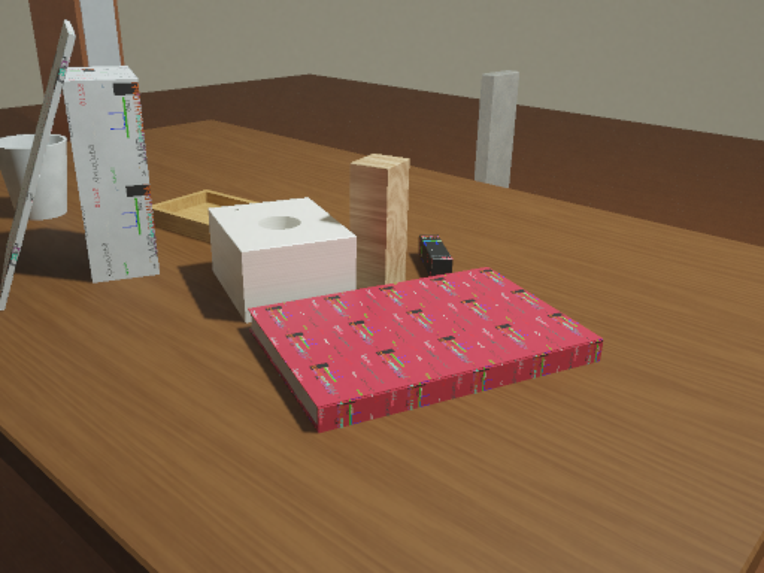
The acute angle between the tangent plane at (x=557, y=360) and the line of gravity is 1 degree.
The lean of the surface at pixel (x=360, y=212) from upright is 0 degrees.
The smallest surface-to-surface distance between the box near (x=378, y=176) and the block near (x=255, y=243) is 0.7 cm.
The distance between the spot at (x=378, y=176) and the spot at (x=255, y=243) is 11.9 cm.
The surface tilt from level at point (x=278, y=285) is 90 degrees.
